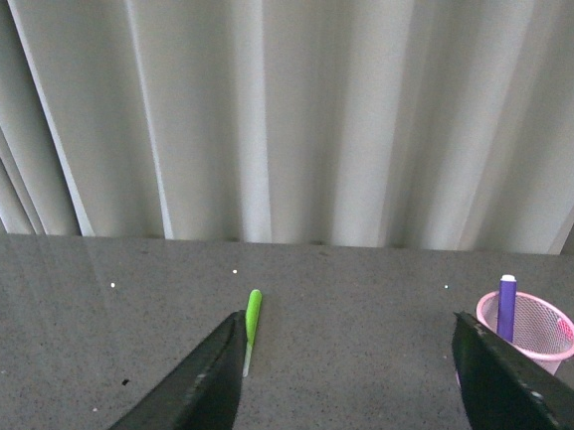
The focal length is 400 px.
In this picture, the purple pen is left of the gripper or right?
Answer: right
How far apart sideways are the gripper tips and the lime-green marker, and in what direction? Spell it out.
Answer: eight centimetres left
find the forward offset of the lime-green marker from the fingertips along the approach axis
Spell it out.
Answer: thirty-four centimetres
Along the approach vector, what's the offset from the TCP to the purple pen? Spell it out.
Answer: twenty-five centimetres
